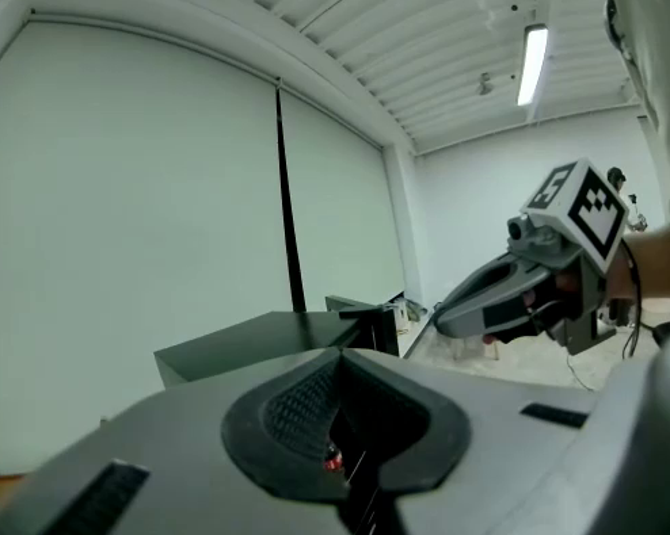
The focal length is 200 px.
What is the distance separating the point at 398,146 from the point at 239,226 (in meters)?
2.553

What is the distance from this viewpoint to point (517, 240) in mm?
164

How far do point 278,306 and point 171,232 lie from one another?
0.702 meters

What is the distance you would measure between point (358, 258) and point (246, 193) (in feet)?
3.656

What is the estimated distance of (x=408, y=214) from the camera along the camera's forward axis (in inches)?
98.22

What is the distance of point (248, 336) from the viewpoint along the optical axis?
0.448 m

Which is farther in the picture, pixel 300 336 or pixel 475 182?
pixel 475 182

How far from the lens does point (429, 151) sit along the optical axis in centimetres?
291.3

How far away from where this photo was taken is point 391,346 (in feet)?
1.637

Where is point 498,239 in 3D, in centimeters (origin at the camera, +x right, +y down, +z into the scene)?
(251.1, -39.2, 262.1)

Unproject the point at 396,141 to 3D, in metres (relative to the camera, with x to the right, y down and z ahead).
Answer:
(0.868, -1.759, 2.479)

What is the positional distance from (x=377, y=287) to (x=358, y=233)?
59.6 cm

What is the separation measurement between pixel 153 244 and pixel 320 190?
117.7cm

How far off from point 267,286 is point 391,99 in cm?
251.9

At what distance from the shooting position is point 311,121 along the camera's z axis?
1.495m

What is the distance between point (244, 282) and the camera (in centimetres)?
104.1

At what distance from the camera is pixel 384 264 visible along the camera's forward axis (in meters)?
2.220

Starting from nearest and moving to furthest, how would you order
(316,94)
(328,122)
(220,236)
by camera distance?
(220,236) < (316,94) < (328,122)

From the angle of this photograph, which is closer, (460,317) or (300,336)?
(460,317)

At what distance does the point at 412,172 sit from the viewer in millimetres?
2875

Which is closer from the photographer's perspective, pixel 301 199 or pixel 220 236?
pixel 220 236

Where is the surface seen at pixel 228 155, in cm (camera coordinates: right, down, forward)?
(-60.2, -62.1, 97.1)

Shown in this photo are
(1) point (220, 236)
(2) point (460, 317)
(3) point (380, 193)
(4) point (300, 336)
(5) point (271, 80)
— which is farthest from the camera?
(3) point (380, 193)
